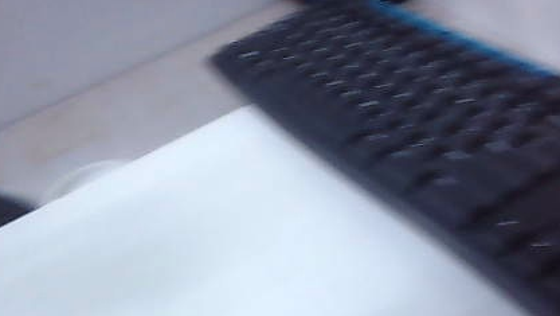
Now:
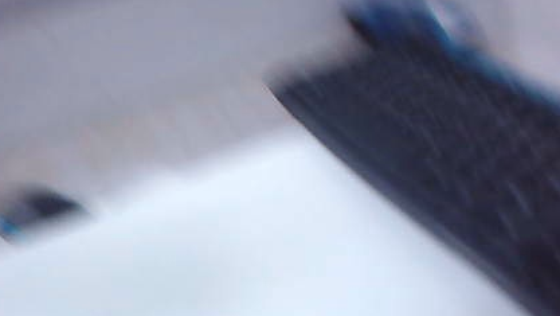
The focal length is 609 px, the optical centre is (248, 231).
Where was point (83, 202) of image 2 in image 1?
[28, 198]
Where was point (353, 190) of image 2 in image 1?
[302, 164]
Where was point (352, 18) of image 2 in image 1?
out of view
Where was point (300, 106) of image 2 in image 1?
[242, 83]
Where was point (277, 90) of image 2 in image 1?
[218, 68]
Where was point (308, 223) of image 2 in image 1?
[259, 202]
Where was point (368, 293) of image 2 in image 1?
[323, 268]
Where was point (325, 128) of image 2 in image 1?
[269, 103]
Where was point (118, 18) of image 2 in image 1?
[48, 2]
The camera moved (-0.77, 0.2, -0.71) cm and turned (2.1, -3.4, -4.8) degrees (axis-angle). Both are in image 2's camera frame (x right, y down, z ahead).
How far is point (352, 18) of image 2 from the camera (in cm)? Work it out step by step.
In image 1: out of view, so can't triangulate
Depth ≈ 68.5 cm
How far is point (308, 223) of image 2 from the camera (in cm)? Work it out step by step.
In image 1: (259, 202)
Lens distortion: small
With the camera's turn undone = (259, 202) rotated by (-2.1, 3.4, 4.8) degrees = (297, 227)
Parallax in x = 297 - 308 = -11 px
Pixels from centre = 297 - 248 = 49 px
Depth = (focal length * move right - pixels from centre * move ahead) / parallax = (609 * (-0.77) - 49 * (-0.71)) / (-11) = (-468.93 - (-34.79)) / (-11) = -434.14 / (-11) = 39.5 cm
